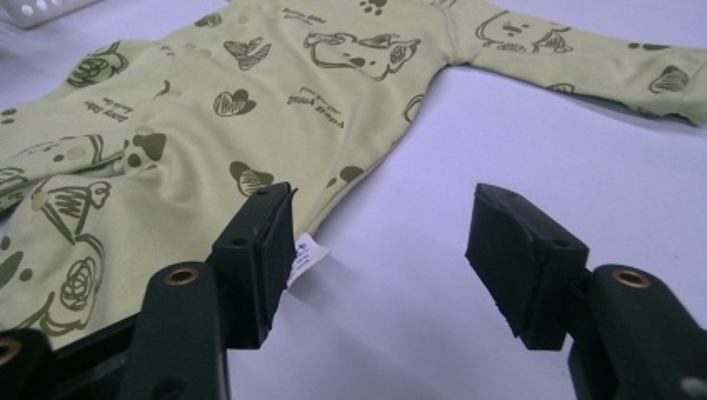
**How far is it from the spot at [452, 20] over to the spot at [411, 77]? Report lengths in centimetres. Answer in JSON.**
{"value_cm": 10.7}

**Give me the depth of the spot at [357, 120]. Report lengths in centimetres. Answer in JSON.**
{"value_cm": 22.2}

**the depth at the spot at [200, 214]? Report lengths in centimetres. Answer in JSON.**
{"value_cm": 17.6}

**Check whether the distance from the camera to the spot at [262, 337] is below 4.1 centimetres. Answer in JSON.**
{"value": false}

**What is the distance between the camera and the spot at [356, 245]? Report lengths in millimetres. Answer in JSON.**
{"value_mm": 172}

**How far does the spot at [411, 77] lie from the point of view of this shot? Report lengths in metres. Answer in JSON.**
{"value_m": 0.250}

